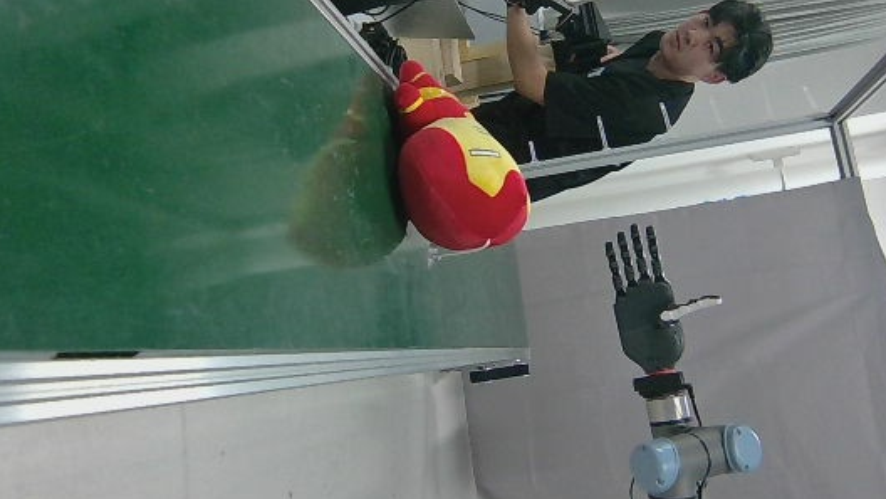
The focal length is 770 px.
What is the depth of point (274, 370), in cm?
40.2
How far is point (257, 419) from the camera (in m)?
0.81
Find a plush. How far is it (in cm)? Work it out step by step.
Pixel: (465, 197)
Edge pixels: (398, 123), (509, 239)
Size in the image = sqrt((509 - 398)^2 + (239 - 123)^2) = 161 px
True size: about 15.5 cm
Depth = focal length * true size / size in the image = 770 * 15.5 / 161 = 74.1 cm
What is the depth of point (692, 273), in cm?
172.3
